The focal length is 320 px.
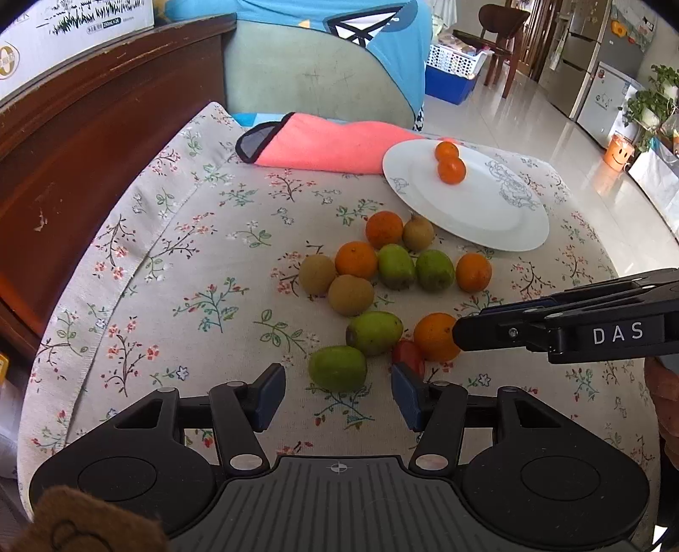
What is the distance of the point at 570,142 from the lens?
5.325 ft

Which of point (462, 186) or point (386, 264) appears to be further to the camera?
point (462, 186)

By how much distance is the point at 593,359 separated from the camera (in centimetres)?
8.8

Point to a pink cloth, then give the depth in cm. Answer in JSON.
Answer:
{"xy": [331, 146], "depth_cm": 32.9}

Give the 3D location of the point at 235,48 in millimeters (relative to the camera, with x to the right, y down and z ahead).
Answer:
(-165, -386, 368)

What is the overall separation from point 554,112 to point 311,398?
3.30m

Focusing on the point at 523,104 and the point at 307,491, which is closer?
the point at 307,491

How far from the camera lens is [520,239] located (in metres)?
0.28

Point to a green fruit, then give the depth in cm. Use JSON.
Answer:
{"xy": [337, 367], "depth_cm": 17.6}

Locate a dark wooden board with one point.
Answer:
(85, 127)

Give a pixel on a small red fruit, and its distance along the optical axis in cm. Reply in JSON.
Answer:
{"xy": [407, 352], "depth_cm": 19.2}

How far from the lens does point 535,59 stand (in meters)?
2.85

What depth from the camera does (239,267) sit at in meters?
0.24

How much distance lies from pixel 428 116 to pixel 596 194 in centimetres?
97.3

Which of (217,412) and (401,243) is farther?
(401,243)

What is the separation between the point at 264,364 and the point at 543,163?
550 mm

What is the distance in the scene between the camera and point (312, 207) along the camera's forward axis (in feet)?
0.95

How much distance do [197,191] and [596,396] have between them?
0.44m

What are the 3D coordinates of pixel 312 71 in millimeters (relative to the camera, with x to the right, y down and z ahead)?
(-43, -340, 399)

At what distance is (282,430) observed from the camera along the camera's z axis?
0.565ft

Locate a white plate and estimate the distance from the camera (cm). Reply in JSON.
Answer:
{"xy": [467, 212], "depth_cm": 30.6}

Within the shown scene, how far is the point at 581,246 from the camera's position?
0.31 m
